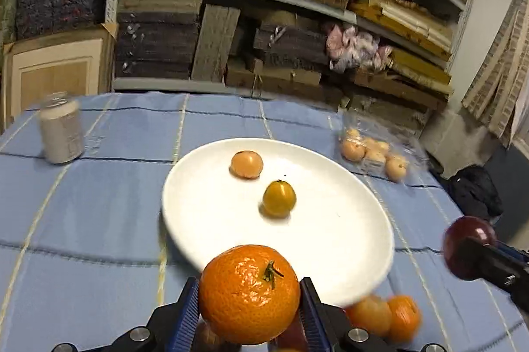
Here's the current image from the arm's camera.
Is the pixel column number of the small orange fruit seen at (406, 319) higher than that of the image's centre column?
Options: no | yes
yes
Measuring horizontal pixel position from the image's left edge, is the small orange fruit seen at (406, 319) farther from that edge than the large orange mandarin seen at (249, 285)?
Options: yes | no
yes
